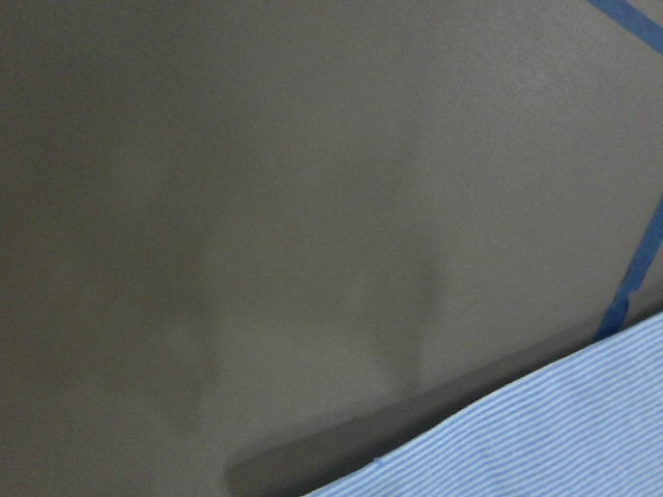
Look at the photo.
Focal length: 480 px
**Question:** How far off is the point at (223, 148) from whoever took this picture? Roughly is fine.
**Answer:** That's 171 mm.

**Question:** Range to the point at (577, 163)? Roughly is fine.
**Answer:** It's roughly 196 mm from the lens.

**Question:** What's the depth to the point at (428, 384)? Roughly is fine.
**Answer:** 189 mm or so.

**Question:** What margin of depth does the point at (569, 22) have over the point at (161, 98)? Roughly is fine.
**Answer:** My estimate is 26 mm.

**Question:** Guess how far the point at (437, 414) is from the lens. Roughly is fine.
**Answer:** Maybe 190 mm.

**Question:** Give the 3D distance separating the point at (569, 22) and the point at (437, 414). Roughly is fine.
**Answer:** Close to 165 mm.

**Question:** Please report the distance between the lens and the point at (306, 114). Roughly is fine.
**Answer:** 176 mm, roughly.

